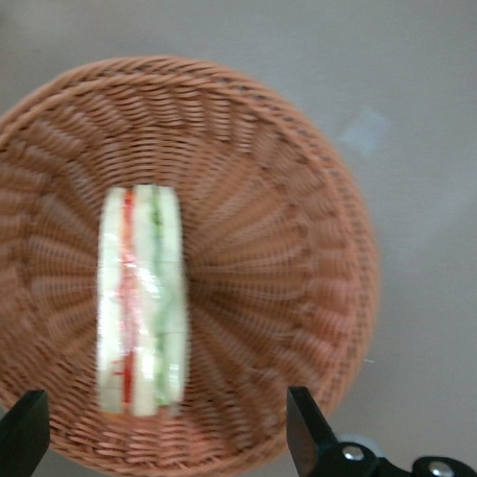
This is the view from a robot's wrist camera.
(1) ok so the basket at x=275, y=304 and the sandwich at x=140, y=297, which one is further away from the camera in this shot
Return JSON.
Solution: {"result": "basket"}
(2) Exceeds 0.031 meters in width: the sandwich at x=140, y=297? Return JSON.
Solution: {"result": true}
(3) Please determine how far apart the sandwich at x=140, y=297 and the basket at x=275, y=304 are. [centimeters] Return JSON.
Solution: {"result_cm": 11.6}
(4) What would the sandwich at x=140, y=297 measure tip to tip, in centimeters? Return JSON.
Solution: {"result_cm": 13.9}
